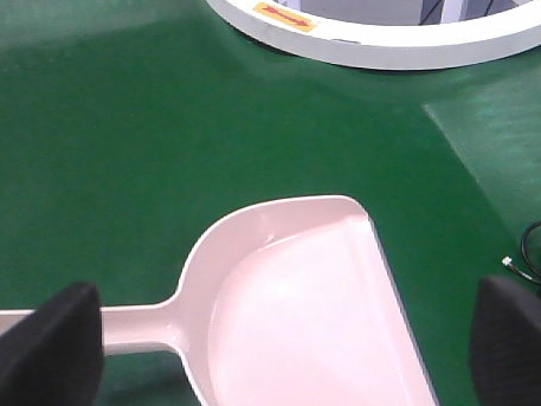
Give me the range from the camera to the surface at <143, 379>. Answer in centimeters. Number only.

43.5

Give me the range from the camera to the surface at <257, 4>. Answer in centimeters. Number only.

68.4

Give me the range from the camera to the surface at <469, 275>. Answer in centimeters. Number only.

47.5

Give me the range from the camera to the surface at <418, 70>. Answer in centimeters. Number only.

63.9

Give me the range from the camera to the surface at <59, 354>. Answer in centimeters. Number only.

10.0

Give me the range from the camera to the surface at <44, 287>. Answer in centimeters. Number only.

49.2

what is distance of the surface at <326, 43> to the camera
Answer in centimeters. Number only.

63.9

